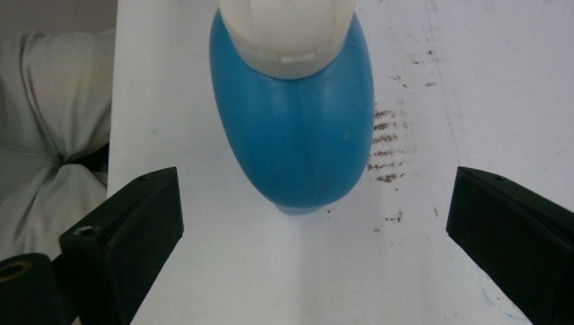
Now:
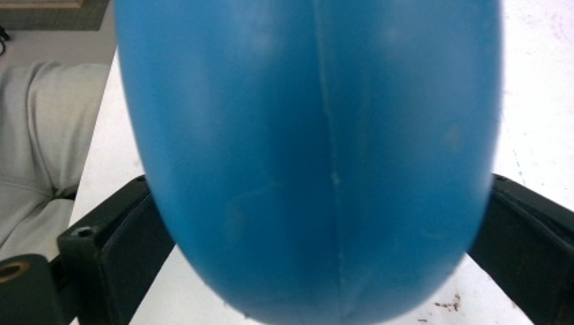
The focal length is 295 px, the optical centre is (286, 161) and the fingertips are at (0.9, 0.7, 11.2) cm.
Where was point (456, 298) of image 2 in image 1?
[399, 214]
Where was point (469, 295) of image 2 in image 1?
[407, 212]
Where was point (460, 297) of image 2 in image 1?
[402, 213]
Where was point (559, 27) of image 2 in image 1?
[490, 2]
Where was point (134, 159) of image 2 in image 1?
[152, 127]
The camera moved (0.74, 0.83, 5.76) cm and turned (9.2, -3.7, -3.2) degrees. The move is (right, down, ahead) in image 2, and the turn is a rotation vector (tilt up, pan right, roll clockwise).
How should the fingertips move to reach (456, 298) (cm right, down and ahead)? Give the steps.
In image 1: (399, 214)
Lens distortion: small, but the point shifts too little to triangulate reliably
Depth by eye ~ 16.5 cm
Right of the camera = (x - centre x) * depth / focal length = (456 - 286) * 16.5 / 295 = 9.5 cm
Down from the camera = (y - centre y) * depth / focal length = (298 - 161) * 16.5 / 295 = 7.7 cm
From the fingertips = (right, down, depth) - fingertips = (9.5, 7.7, 16.5) - (0.9, 0.7, 11.2) = (8.6, 7.0, 5.3) cm
Is that point where the fingertips would close? no
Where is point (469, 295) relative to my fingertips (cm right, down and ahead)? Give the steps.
In image 1: (407, 212)
Lens distortion: small
Without the rotation = (407, 212) rotated by (-9.2, 3.7, 3.2) degrees = (431, 273)
Parallax in x = 431 - 469 = -38 px
Pixels from centre = 431 - 286 = 145 px
Depth = (focal length * move right - pixels from centre * move ahead) / parallax = (295 * 0.74 - 145 * 5.76) / (-38) = (218.3 - 835.2) / (-38) = -616.9 / (-38) = 16.2 cm
Right of the camera = (x - centre x) * depth / focal length = (469 - 286) * 16.2 / 295 = 10.0 cm
Down from the camera = (y - centre y) * depth / focal length = (295 - 161) * 16.2 / 295 = 7.4 cm
From the fingertips = (right, down, depth) - fingertips = (10.0, 7.4, 16.2) - (0.9, 0.7, 11.2) = (9.1, 6.7, 5.0) cm
Is that point where the fingertips would close? no
